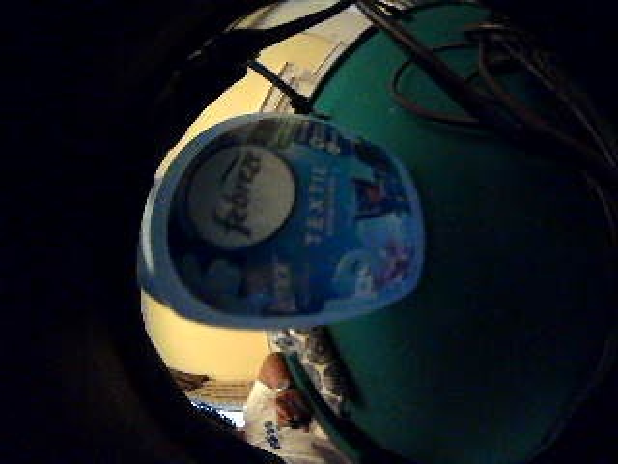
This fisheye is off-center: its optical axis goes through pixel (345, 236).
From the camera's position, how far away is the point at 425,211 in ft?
0.27

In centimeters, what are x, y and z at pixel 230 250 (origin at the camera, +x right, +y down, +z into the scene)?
(-2.9, 0.3, 3.0)

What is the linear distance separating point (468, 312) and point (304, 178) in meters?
0.10

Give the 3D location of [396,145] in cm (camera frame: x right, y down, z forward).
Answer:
(4.1, -7.5, 10.3)

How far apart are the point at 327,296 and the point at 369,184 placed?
45 millimetres

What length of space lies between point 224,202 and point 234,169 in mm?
10

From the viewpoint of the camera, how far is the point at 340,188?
49 mm

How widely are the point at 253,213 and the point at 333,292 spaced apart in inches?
1.31

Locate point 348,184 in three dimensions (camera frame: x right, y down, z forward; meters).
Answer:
(0.001, -0.019, 0.051)

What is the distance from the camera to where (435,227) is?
0.250 ft

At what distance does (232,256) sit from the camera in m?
0.03

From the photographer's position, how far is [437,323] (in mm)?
68

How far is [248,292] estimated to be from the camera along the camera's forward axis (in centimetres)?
3.2

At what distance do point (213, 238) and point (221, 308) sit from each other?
0.02 metres

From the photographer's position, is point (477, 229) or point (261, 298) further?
point (477, 229)

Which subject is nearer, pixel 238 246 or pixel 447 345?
pixel 238 246

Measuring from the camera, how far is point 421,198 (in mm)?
84

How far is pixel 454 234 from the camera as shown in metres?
0.07

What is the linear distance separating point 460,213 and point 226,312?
0.340 ft

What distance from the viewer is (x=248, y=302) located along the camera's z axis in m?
0.03

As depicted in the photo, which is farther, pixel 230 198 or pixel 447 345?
pixel 447 345
